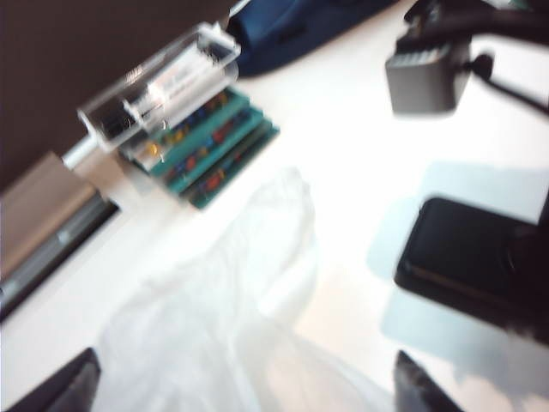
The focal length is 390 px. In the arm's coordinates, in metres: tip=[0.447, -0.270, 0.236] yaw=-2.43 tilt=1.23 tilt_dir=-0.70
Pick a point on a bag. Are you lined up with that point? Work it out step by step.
Bag: at (249, 343)
Going straight down, the gripper lands: below the picture
Gap right in the picture ≈ -0.090 m
Gap up in the picture ≈ 0.076 m
Picture right, in the arm's axes = (cos(yaw), sin(yaw)) = (cos(-2.43), sin(-2.43)) = (-0.757, -0.653)
Picture up, in the arm's axes = (-sin(yaw), cos(yaw)) = (0.653, -0.757)
Move = gap right × picture right + gap up × picture up = -0.090 × (-0.757, -0.653) + 0.076 × (0.653, -0.757) = (0.118, 0.001) m
Target = tip + move = (0.447, -0.270) + (0.118, 0.001) = (0.565, -0.269) m
Length of the move = √(0.118² + 0.001²) = 0.118 m
Lined up (within 0.02 m)? 0.118 ≥ 0.02, so no
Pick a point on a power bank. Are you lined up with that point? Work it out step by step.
Power bank: at (467, 257)
Going straight down, the gripper lands: below the picture
Gap right in the picture ≈ 0.066 m
Gap up in the picture ≈ 0.067 m
Picture right, in the arm's axes = (cos(yaw), sin(yaw)) = (cos(-2.43), sin(-2.43)) = (-0.757, -0.653)
Picture up, in the arm's axes = (-sin(yaw), cos(yaw)) = (0.653, -0.757)
Move = gap right × picture right + gap up × picture up = 0.066 × (-0.757, -0.653) + 0.067 × (0.653, -0.757) = (-0.006, -0.094) m
Target = tip + move = (0.447, -0.270) + (-0.006, -0.094) = (0.441, -0.364) m
Length of the move = √((-0.006)² + (-0.094)²) = 0.094 m
Lined up (within 0.02 m)? 0.094 ≥ 0.02, so no
